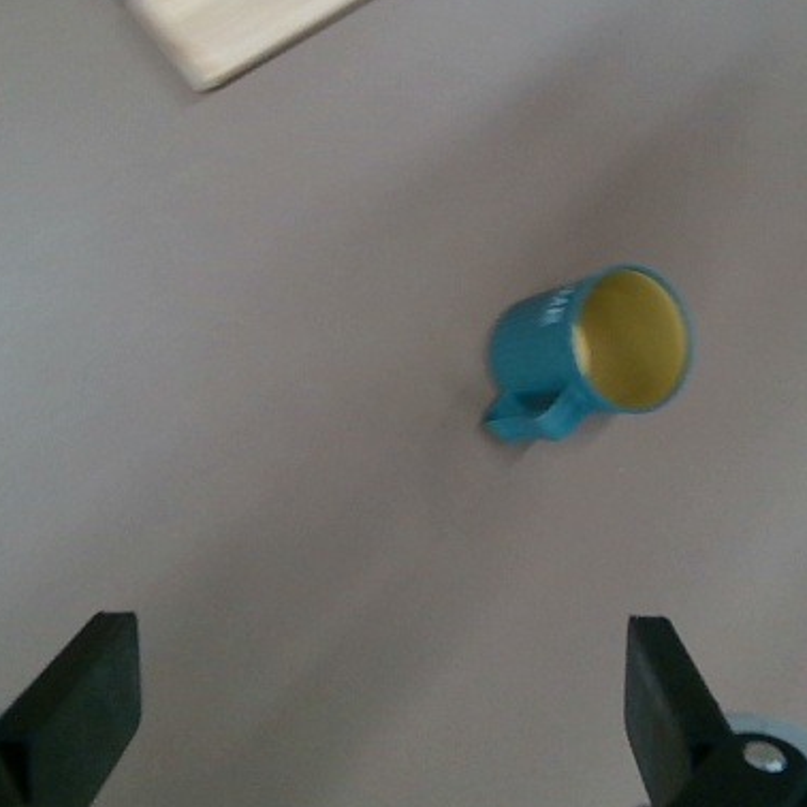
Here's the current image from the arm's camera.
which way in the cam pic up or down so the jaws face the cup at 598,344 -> Up.
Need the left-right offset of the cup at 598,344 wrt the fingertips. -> Right by 10.6 centimetres.
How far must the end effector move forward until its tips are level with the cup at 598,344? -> 33.7 centimetres.
